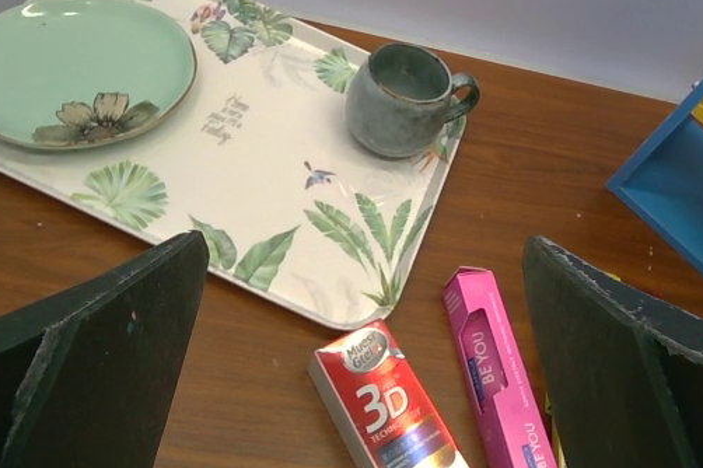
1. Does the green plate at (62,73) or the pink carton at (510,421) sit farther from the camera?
The green plate.
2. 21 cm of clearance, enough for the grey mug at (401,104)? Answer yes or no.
Yes.
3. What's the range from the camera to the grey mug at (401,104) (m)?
0.471 m.
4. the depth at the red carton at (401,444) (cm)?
35.0 cm.
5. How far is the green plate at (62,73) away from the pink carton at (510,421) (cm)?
47.6 cm.
